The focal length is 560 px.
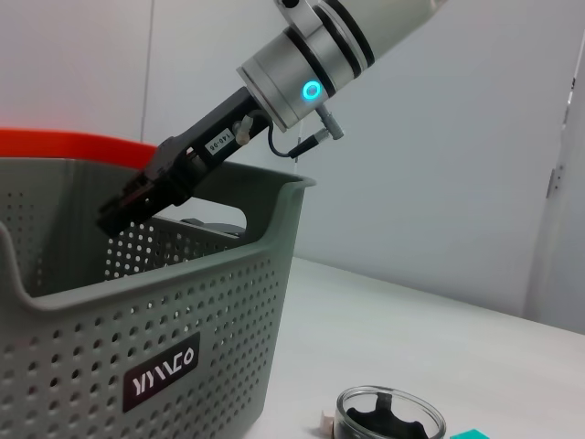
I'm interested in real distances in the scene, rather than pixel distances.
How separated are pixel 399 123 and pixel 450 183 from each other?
0.403 ft

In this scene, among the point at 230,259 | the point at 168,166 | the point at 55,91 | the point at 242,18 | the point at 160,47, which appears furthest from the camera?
the point at 242,18

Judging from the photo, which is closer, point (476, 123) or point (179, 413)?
point (179, 413)

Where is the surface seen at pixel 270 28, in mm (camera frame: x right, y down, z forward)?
(-24, -275, 793)

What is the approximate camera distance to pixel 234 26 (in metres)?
0.715

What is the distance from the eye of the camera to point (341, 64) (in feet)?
1.249

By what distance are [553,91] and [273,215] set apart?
0.611 metres

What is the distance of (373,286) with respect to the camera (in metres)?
0.864

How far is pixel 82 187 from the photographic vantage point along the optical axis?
1.684 ft

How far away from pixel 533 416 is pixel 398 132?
0.490m

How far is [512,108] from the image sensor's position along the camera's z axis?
0.819 m

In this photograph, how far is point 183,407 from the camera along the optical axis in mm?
307

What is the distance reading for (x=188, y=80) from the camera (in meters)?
0.657

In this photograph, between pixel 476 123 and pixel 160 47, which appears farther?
pixel 476 123

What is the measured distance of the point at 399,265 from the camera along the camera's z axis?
911 millimetres

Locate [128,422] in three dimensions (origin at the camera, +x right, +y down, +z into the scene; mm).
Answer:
(-75, 95, 268)

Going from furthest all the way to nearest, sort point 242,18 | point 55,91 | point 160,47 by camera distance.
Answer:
point 242,18 > point 160,47 > point 55,91

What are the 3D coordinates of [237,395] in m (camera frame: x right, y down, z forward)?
(-0.033, 0.115, 0.371)

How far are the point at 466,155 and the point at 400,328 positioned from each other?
0.310 metres

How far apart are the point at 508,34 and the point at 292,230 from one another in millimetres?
586

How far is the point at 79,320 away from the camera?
0.742 ft

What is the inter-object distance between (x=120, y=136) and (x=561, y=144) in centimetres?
60.9

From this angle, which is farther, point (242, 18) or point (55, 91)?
point (242, 18)
